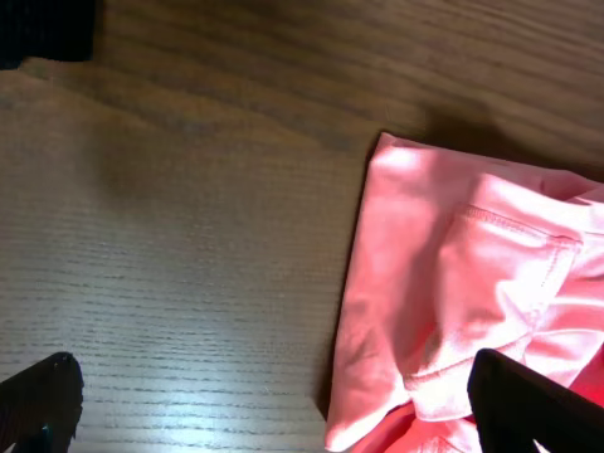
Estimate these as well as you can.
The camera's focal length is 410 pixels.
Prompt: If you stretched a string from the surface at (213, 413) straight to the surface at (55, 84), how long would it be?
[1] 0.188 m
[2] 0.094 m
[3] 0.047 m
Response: [1] 0.188 m

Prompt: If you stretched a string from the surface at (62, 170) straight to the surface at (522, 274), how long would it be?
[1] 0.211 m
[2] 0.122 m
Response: [1] 0.211 m

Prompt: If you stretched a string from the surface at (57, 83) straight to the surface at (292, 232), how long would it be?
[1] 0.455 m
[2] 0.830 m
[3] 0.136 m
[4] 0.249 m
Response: [3] 0.136 m

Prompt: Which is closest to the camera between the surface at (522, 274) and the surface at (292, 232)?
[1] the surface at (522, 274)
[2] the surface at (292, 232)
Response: [1] the surface at (522, 274)

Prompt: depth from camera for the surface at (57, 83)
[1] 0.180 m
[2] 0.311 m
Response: [1] 0.180 m

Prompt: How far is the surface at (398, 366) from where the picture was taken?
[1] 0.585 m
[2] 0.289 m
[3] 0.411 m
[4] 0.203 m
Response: [4] 0.203 m

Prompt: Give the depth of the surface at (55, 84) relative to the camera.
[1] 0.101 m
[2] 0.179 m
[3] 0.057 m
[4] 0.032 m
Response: [2] 0.179 m

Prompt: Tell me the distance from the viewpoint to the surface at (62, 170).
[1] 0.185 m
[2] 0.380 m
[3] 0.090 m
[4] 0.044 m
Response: [1] 0.185 m

